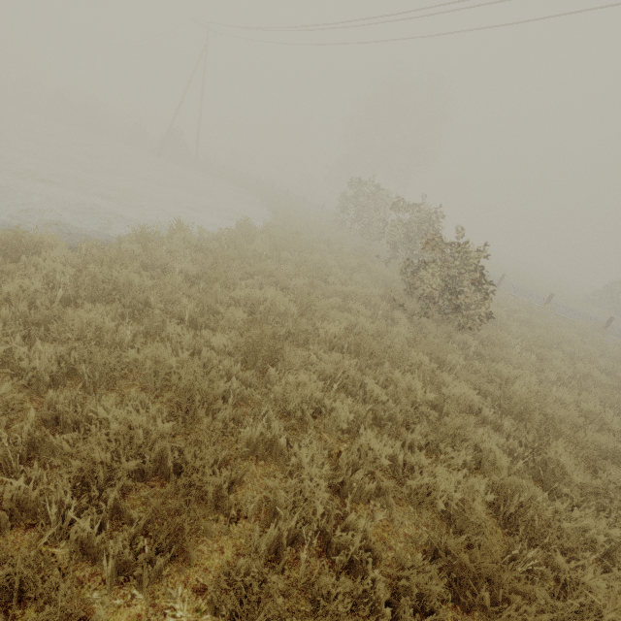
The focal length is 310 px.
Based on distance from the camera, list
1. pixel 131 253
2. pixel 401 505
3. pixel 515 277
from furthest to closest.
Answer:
pixel 515 277 → pixel 131 253 → pixel 401 505

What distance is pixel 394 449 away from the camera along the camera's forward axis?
3.84 metres

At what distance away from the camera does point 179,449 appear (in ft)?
9.67

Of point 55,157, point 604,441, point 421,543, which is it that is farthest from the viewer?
point 55,157

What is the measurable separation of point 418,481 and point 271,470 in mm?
1582

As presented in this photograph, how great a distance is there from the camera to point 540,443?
482 centimetres

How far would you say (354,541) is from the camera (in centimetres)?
255

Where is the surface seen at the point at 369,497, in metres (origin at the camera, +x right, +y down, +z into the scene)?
(0.62, 1.97, 3.27)

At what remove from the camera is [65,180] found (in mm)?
12406

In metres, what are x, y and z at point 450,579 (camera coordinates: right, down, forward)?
(1.15, 2.21, 2.55)

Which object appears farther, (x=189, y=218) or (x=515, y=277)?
(x=515, y=277)

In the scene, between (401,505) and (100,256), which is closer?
(401,505)

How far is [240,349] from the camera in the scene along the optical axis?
4781 millimetres

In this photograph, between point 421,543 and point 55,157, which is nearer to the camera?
point 421,543

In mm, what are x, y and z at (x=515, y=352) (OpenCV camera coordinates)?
(5520, 1135, 8352)

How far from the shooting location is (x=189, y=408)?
341cm

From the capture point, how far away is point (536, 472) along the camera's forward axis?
174 inches

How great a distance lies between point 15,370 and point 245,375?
241 centimetres

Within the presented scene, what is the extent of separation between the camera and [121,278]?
16.1 ft

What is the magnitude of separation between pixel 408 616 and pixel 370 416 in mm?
1851
